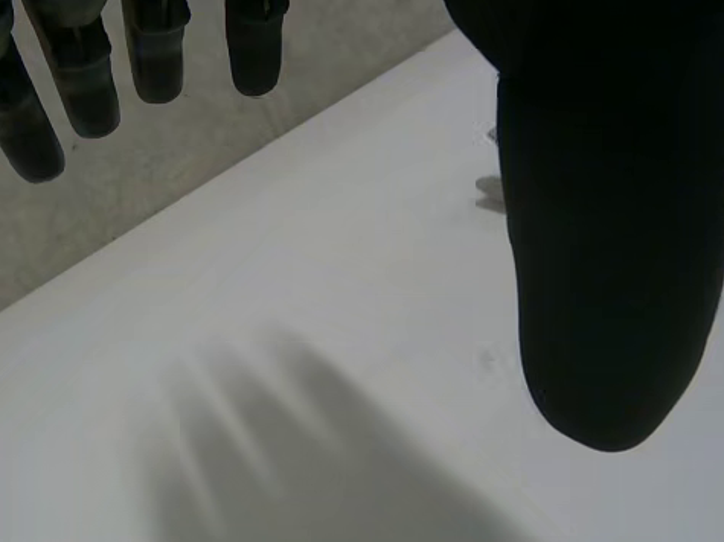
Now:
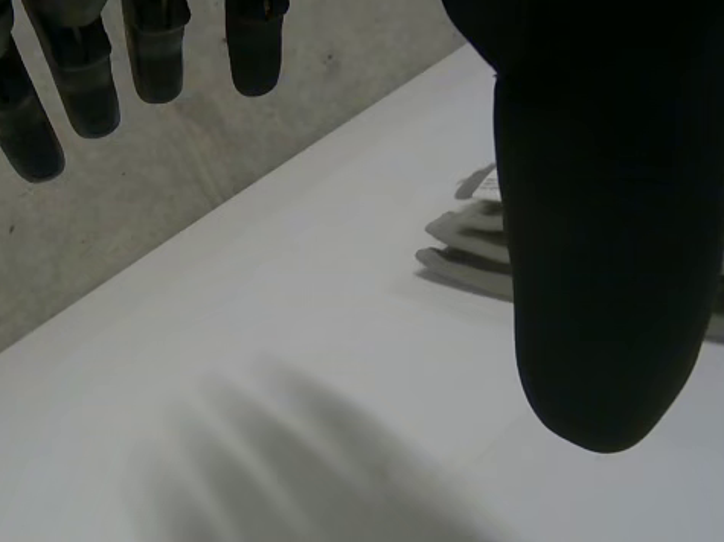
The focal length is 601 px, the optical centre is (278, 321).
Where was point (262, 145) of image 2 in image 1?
[328, 74]
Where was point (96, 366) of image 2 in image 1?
[163, 282]
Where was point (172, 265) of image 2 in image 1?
[236, 191]
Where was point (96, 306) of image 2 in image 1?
[158, 229]
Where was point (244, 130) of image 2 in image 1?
[311, 57]
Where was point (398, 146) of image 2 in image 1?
[475, 75]
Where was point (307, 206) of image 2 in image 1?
[377, 134]
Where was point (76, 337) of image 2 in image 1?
[140, 257]
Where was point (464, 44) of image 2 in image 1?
out of view
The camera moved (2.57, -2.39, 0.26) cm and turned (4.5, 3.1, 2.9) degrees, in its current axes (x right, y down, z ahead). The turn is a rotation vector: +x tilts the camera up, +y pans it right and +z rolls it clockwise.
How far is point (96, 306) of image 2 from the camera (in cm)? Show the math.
Same point in image 1: (158, 229)
Lens distortion: small
Without the rotation = (158, 229) rotated by (-4.5, -3.1, -2.9) degrees = (122, 283)
Shift in x = 122 − 96 = 26 px
Pixels from centre = 122 − 278 = -156 px
Depth = (focal length × move right − pixels from centre × move ahead) / shift = (601 × 2.57 − (-156) × 0.26) / 26 = (1544.57 − (-40.56)) / 26 = 1585.13 / 26 = 61.0 cm
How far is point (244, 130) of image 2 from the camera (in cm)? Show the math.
Same point in image 1: (311, 57)
Lens distortion: small
Without the rotation = (311, 57) rotated by (-4.5, -3.1, -2.9) degrees = (266, 111)
Shift in x = 266 − 244 = 22 px
Pixels from centre = 266 − 278 = -12 px
Depth = (focal length × move right − pixels from centre × move ahead) / shift = (601 × 2.57 − (-12) × 0.26) / 22 = (1544.57 − (-3.12)) / 22 = 1547.69 / 22 = 70.3 cm
